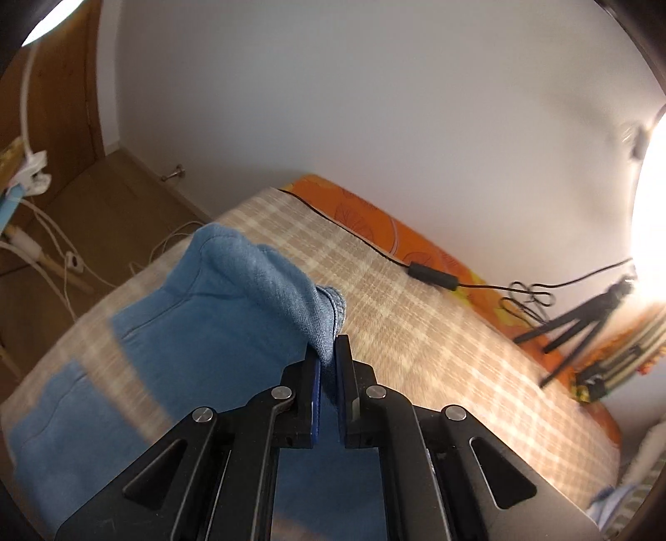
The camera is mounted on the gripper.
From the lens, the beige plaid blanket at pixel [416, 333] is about 258 mm away.
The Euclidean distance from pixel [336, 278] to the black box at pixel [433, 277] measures 126 mm.
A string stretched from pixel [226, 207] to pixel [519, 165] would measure 649 mm.
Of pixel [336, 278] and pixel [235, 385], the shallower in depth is pixel [235, 385].
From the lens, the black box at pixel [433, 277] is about 304 mm away.
